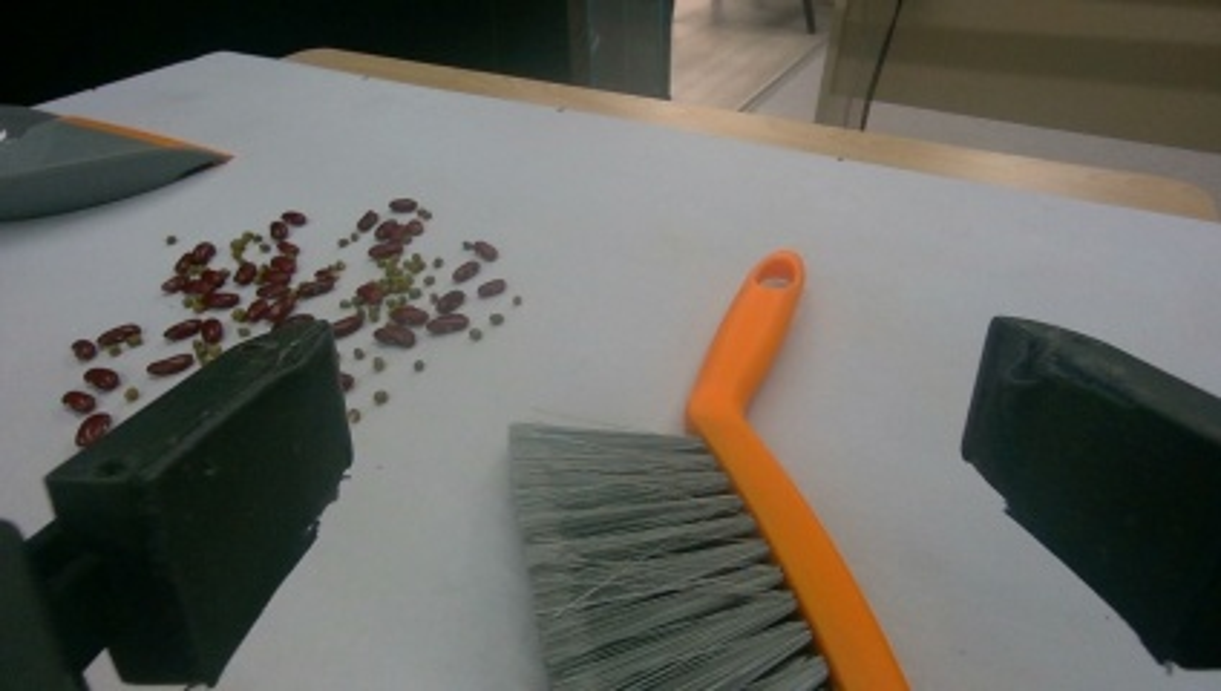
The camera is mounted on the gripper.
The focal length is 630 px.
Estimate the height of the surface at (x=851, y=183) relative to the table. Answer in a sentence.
Its height is 0 mm.

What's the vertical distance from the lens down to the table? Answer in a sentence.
It's 163 mm up.

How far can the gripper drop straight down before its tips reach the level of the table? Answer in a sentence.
I'd estimate 86 mm.

